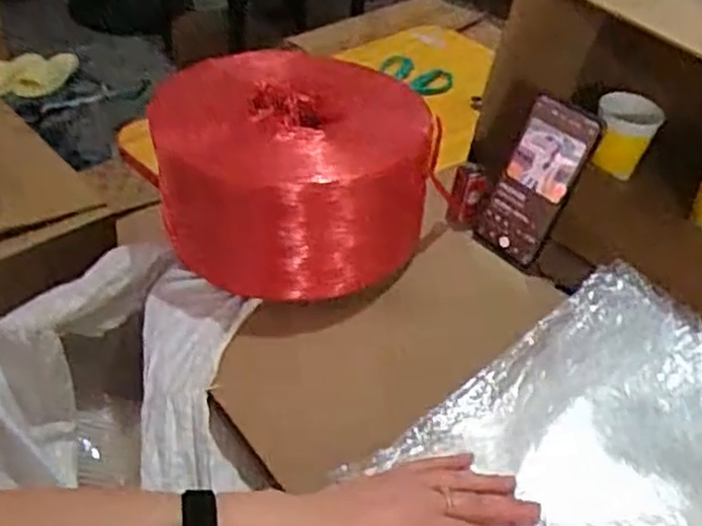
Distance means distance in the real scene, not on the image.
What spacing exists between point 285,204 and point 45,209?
1.778 ft

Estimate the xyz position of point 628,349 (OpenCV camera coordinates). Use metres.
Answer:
(0.236, 0.074, 0.655)

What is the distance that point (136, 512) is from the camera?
0.475 metres

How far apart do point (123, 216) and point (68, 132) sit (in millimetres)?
1176

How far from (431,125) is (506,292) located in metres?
0.171

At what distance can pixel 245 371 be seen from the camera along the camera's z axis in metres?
0.664

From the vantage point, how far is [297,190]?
2.015 ft

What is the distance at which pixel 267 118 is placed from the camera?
2.266ft

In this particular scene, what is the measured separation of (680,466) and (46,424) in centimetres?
57.0

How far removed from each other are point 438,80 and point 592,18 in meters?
0.358

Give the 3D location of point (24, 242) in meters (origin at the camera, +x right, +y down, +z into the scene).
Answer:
(-0.372, -0.023, 0.883)

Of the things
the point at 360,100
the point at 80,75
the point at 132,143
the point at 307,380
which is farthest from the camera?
the point at 80,75

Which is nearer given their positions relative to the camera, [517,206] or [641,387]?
[641,387]

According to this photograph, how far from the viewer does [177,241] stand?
71.3 cm

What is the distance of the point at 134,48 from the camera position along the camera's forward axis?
7.134ft

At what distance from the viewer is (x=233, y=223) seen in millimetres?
666

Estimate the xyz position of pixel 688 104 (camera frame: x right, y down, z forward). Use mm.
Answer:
(363, -171, 829)

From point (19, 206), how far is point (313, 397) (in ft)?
1.906

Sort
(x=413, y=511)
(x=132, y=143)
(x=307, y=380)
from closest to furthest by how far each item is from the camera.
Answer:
1. (x=413, y=511)
2. (x=307, y=380)
3. (x=132, y=143)

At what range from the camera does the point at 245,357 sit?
2.177 feet

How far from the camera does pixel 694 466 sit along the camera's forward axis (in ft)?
1.963

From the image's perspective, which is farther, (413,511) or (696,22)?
(696,22)
